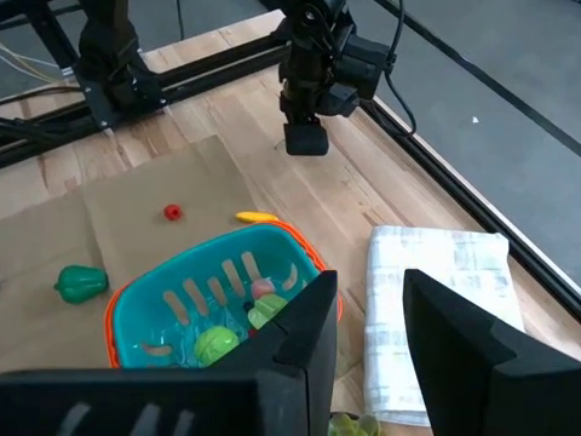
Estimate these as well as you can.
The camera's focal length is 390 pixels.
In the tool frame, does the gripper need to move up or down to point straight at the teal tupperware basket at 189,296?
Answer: Move down.
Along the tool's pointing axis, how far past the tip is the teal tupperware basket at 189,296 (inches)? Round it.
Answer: 13 inches ahead.
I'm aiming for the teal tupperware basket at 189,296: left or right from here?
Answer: Left.
